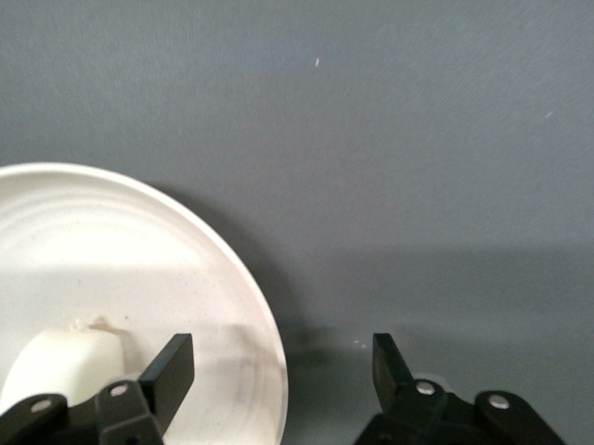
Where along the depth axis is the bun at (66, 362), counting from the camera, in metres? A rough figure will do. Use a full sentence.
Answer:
The camera is separated from the bun at (66, 362) by 0.16 m.
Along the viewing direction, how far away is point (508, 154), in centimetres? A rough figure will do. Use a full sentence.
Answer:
The estimated depth of point (508, 154) from the camera is 17 cm.
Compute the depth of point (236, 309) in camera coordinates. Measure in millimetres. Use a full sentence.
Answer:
From the lens, point (236, 309) is about 176 mm away.
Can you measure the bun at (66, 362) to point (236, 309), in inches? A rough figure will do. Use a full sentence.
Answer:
The direct distance between the bun at (66, 362) and point (236, 309) works out to 3 in.
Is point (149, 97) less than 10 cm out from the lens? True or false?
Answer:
False.
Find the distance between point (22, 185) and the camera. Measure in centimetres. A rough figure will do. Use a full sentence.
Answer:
The camera is separated from point (22, 185) by 16 cm.
